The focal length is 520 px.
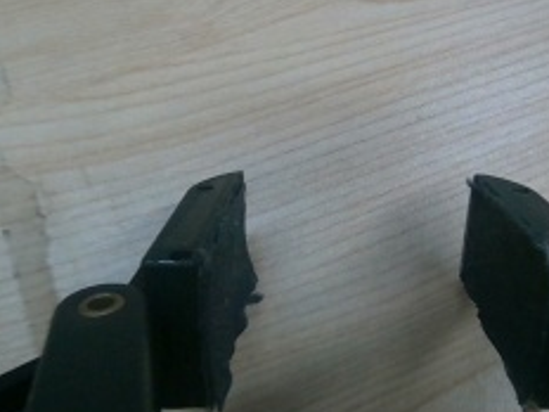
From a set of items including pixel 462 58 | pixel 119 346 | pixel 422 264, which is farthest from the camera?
pixel 462 58

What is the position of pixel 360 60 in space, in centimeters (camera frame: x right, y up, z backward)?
(2.3, 3.8, -13.3)

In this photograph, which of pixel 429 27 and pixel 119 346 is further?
pixel 429 27

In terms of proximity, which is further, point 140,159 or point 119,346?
point 140,159

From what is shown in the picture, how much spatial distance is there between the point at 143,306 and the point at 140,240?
4.9 centimetres

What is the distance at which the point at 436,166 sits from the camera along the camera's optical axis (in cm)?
12.0

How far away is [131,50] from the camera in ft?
0.453

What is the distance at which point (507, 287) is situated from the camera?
3.13 inches

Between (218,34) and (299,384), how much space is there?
92 mm

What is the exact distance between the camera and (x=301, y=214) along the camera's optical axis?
0.117 metres

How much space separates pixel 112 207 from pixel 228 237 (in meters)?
0.047

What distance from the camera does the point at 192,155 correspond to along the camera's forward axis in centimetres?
12.5

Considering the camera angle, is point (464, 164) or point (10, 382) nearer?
point (10, 382)

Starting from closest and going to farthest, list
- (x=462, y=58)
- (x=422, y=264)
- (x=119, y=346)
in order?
(x=119, y=346)
(x=422, y=264)
(x=462, y=58)

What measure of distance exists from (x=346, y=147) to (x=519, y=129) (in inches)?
1.71

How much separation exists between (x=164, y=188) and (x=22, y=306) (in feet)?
0.127

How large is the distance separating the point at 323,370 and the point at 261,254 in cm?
2.8

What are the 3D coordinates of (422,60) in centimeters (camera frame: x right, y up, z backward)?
(3.9, 3.8, -13.3)

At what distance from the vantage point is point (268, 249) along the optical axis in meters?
0.115

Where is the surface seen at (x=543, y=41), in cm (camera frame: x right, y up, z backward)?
(7.3, 4.4, -13.3)

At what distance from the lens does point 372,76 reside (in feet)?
0.430

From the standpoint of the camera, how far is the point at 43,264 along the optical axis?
0.116m

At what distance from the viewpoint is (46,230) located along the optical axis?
4.70 inches
